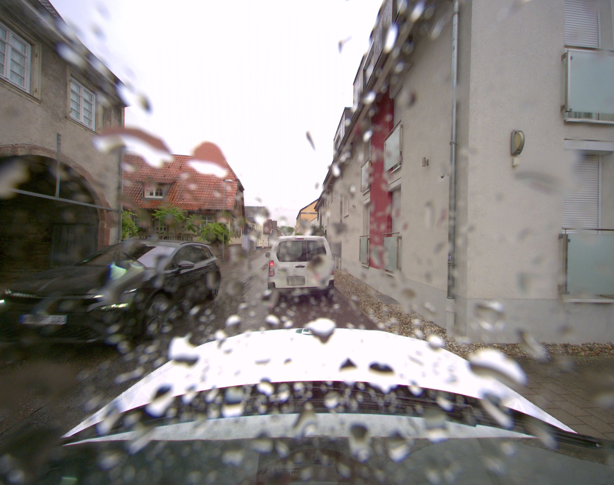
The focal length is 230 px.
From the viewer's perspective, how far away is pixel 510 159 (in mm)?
3701

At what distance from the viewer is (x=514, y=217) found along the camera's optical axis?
3738mm

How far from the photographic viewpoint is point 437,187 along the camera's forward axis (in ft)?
14.5

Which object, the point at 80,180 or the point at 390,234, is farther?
the point at 80,180

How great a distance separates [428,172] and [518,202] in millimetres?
1560

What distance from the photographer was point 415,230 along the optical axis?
17.1 ft

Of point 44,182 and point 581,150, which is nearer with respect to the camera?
point 581,150

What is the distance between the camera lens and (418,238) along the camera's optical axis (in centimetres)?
508

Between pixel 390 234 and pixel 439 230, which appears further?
pixel 390 234

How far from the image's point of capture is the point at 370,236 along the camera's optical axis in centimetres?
840

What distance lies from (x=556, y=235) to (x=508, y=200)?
0.96 metres

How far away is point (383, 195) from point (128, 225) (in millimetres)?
10243

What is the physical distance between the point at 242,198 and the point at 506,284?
25.9m

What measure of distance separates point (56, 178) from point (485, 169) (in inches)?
499

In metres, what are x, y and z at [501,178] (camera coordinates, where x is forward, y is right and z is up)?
(3.72, 3.07, 1.00)

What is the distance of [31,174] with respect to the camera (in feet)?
26.8

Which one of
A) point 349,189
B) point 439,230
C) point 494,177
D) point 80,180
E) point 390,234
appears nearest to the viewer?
point 494,177

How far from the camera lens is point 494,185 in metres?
3.71

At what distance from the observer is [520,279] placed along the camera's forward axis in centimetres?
374

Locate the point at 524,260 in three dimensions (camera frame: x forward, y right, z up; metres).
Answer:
(3.74, 3.48, -0.31)

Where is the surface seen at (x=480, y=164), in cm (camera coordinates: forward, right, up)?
(371, 273, 122)

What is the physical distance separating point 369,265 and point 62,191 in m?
11.3

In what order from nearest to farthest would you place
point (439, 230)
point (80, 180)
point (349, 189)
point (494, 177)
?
point (494, 177), point (439, 230), point (80, 180), point (349, 189)
